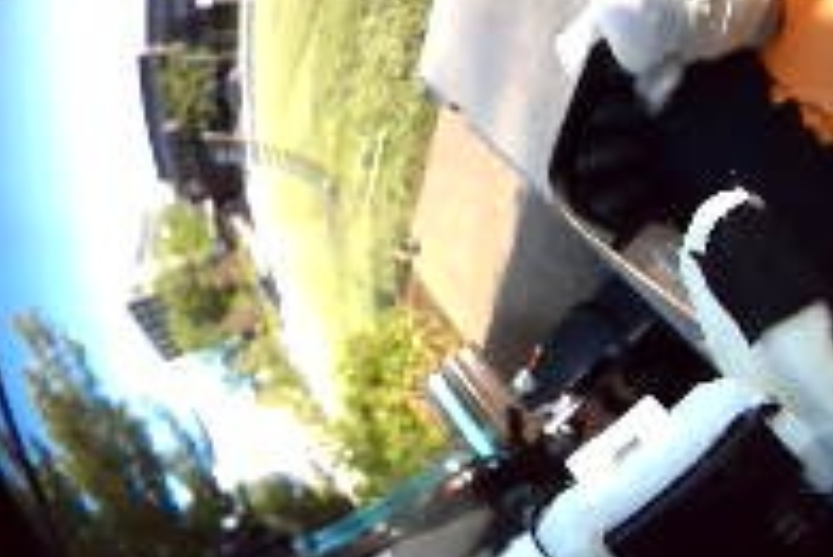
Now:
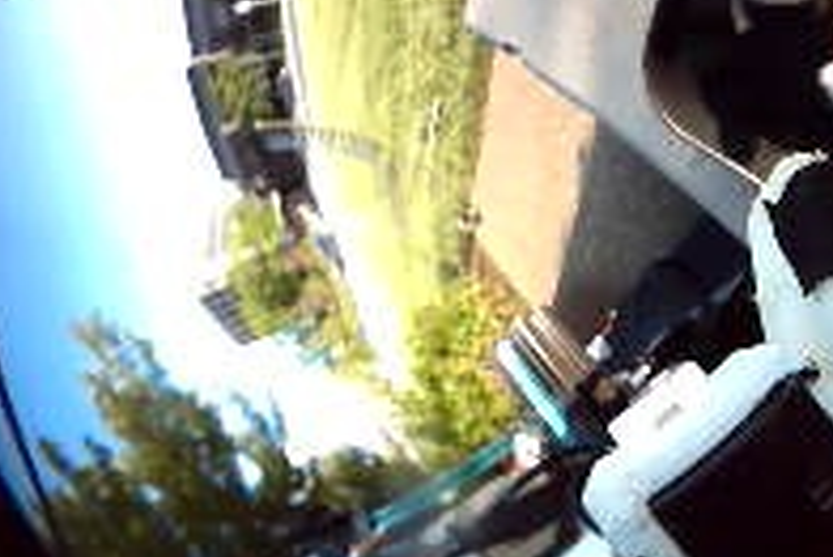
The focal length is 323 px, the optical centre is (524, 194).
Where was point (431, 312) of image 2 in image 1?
[364, 340]
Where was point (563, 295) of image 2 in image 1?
[494, 330]
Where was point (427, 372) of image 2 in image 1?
[358, 401]
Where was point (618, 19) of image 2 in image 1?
[552, 101]
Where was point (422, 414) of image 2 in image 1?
[353, 443]
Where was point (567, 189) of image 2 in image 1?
[503, 226]
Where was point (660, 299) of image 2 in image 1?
[581, 338]
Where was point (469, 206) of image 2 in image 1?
[408, 236]
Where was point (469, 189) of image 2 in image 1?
[409, 220]
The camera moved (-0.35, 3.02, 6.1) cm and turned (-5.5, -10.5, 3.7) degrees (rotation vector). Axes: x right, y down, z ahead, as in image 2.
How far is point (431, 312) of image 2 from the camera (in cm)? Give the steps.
In image 1: (364, 340)
Lens distortion: too large to triangulate
Depth: about 205.5 cm
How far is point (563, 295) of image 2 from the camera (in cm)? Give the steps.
In image 1: (494, 330)
Lens distortion: small
Corrected for the turn = (494, 330) rotated by (5.5, 10.5, -3.7) degrees = (561, 295)
Shift in x = 561 - 563 = -2 px, too small to triangulate
Depth: about 159.7 cm
